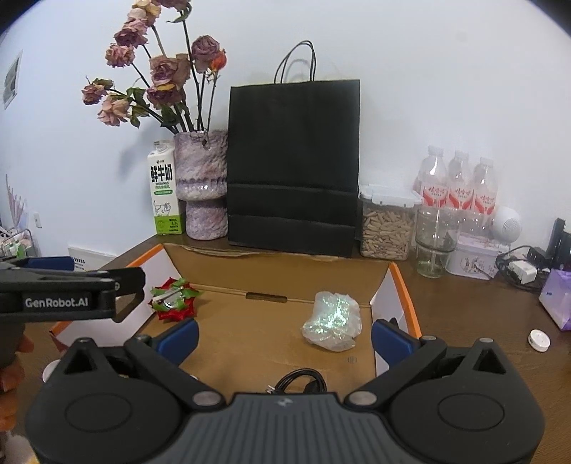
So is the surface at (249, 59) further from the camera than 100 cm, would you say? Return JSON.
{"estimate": false}
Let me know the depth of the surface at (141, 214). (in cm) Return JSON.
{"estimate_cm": 75.5}
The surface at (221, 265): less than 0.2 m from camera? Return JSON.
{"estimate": false}
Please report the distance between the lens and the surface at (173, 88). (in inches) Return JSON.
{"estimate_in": 14.7}
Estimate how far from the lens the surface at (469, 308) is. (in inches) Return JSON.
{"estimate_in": 13.2}
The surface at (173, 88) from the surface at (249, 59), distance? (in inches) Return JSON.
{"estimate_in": 8.9}
